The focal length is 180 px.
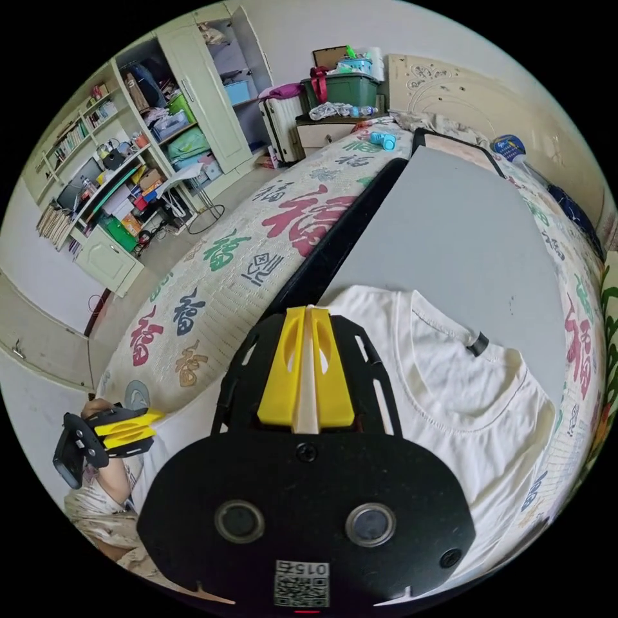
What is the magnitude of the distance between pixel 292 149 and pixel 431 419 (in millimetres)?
2223

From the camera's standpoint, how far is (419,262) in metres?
0.26

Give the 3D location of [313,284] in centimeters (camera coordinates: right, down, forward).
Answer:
(0.8, -4.6, 28.4)

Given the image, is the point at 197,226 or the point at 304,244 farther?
the point at 197,226

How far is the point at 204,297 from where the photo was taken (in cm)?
34.2

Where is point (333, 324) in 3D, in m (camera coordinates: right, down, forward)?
(0.014, 0.006, 0.105)

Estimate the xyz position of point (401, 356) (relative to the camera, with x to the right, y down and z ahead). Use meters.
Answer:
(0.113, 0.052, 0.203)

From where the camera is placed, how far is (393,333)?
21.5cm

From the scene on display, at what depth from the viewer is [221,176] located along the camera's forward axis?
1.68 m

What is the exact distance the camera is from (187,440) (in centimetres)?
19.9

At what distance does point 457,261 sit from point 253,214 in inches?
19.40

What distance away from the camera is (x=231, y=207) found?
1.54 m

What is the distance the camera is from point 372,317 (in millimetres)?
231

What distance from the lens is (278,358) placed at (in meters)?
0.08

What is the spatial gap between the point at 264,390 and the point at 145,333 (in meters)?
0.47

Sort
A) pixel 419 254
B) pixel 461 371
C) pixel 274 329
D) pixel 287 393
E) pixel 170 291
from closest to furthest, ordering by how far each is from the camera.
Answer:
1. pixel 287 393
2. pixel 274 329
3. pixel 461 371
4. pixel 419 254
5. pixel 170 291

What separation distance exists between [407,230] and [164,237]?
251.4 centimetres

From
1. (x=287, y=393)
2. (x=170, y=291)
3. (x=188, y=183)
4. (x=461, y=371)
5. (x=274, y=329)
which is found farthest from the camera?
(x=188, y=183)

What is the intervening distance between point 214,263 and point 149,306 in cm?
22.8

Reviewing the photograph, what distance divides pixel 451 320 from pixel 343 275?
0.569 ft

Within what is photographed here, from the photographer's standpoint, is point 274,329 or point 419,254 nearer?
point 274,329

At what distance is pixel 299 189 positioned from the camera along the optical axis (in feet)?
1.52

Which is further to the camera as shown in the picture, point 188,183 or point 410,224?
point 188,183
